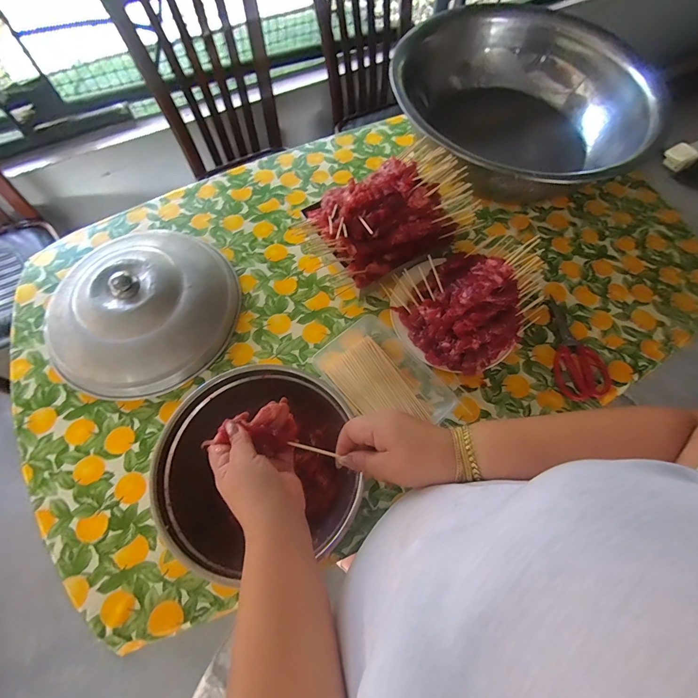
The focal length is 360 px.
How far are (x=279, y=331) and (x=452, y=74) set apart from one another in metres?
0.907

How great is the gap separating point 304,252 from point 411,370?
0.345 meters

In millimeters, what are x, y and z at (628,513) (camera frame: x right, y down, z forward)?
(141, 83, 182)

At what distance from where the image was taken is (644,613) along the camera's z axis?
15.2 centimetres

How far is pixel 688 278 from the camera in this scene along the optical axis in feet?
2.664

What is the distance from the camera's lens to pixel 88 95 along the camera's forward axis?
120.3 centimetres

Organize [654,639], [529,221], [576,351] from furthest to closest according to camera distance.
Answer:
[529,221] > [576,351] > [654,639]

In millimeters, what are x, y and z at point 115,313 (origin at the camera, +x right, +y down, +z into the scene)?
(-405, -62, 626)

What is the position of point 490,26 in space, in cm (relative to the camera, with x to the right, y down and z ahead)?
(35.0, -79.9, 89.8)

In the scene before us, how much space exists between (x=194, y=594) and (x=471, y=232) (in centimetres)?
86.4

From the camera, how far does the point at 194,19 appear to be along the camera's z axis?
3.326 feet

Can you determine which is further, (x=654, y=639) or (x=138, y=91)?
(x=138, y=91)

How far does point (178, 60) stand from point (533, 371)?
1.280 m

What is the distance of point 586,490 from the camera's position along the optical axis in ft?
0.660

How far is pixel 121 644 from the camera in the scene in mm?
513

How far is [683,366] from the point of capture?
1540 millimetres

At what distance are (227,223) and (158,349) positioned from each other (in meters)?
0.340

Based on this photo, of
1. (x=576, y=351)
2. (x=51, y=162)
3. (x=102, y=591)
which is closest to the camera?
(x=102, y=591)

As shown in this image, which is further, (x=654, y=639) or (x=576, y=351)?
(x=576, y=351)

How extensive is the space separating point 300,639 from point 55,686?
133.6 centimetres

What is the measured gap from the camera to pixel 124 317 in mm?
626

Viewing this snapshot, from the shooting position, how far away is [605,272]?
2.628 ft

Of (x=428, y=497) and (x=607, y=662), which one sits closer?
(x=607, y=662)
